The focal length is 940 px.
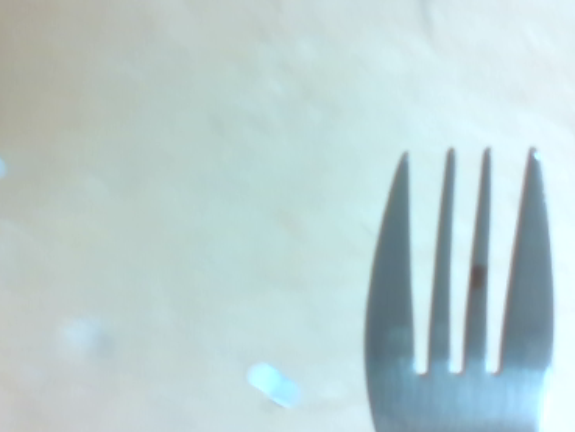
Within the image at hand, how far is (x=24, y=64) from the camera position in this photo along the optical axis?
311 millimetres

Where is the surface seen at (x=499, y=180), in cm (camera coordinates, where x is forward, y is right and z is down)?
(32.2, 7.1, -1.2)

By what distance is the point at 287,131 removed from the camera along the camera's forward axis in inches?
12.44

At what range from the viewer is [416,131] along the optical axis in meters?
0.319

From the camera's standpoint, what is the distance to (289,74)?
316 millimetres

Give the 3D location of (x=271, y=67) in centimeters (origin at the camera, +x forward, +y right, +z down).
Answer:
(31.6, -0.5, -5.0)

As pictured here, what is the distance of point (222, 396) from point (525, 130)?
0.135m

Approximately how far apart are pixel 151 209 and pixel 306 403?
8.2 centimetres

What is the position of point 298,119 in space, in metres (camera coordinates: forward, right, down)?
(0.316, 0.004, -0.032)

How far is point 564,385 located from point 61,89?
0.639 ft

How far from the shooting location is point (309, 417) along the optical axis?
31.4 centimetres

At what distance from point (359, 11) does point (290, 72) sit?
0.031 m

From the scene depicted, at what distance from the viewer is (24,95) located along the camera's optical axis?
31.1cm

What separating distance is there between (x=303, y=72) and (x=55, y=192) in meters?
0.092

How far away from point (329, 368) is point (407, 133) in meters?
0.083

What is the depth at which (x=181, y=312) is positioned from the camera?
1.024 ft

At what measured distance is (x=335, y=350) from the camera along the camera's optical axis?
31.5 cm

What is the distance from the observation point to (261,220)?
1.032 ft
